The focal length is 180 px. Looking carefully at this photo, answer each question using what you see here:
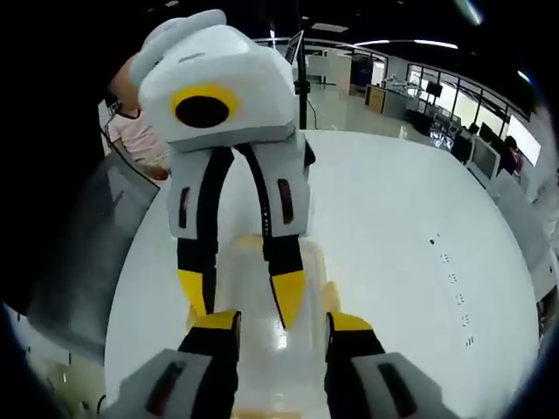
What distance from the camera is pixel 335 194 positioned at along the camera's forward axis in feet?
1.144

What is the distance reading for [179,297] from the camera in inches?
8.56

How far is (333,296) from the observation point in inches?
8.54

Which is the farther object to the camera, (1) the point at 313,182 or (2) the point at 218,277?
(1) the point at 313,182

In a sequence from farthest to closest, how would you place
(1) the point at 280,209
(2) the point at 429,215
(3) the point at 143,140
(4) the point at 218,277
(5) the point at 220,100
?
(3) the point at 143,140 > (2) the point at 429,215 > (4) the point at 218,277 > (1) the point at 280,209 > (5) the point at 220,100

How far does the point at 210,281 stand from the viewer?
128 millimetres

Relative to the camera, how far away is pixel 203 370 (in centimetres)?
4.5

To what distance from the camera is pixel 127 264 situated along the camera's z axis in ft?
0.807

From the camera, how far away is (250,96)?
61 millimetres

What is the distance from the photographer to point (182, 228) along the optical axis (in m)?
0.114

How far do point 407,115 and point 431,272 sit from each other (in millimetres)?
4843

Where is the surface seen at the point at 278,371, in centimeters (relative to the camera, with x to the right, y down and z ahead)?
(-0.3, 16.7, 15.8)

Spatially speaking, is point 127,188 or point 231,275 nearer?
point 231,275

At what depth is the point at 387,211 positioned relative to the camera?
314 mm

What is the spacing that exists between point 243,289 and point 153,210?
282 millimetres

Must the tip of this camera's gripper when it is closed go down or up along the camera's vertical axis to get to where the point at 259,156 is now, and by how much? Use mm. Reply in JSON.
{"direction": "up", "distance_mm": 95}

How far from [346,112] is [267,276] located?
3949mm

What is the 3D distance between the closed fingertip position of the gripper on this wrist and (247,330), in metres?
0.110

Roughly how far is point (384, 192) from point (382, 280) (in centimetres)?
21.3

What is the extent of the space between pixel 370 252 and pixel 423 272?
10.3cm

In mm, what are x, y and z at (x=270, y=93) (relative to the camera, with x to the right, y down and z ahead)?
(-4, -53, 62)

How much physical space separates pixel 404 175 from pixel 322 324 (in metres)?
0.430

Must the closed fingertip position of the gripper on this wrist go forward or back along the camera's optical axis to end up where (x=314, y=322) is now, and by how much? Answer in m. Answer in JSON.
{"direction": "forward", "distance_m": 0.069}

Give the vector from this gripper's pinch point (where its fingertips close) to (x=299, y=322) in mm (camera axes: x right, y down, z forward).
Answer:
(11, 64, 70)

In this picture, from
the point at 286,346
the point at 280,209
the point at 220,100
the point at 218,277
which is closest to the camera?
the point at 220,100

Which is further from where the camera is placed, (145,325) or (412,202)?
(412,202)

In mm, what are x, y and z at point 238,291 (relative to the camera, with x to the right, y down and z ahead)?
(-56, 90, 227)
